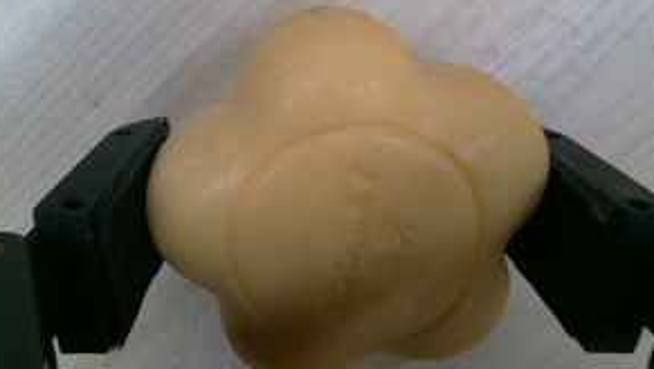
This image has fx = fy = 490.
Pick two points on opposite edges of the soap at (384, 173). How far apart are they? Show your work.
Actual span ≈ 5.8 cm
Edge pixels: (230, 337), (481, 72)
Span in the image = √((481 − 230)² + (337 − 72)²) = 365 px
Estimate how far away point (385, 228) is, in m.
0.07
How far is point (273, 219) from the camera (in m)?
0.07
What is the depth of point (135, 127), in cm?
9.2
